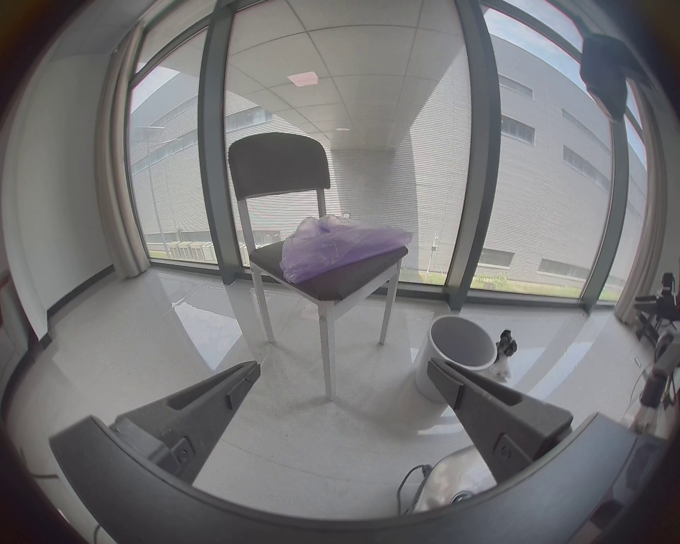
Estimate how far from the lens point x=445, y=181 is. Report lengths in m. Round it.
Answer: approximately 0.79 m
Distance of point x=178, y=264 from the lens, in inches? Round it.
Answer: approximately 52 in
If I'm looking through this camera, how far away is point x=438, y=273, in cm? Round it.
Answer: approximately 103 cm
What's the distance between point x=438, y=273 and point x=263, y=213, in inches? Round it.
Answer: approximately 45 in
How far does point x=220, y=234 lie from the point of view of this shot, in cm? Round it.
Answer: approximately 105 cm
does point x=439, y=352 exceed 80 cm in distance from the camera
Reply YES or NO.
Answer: NO
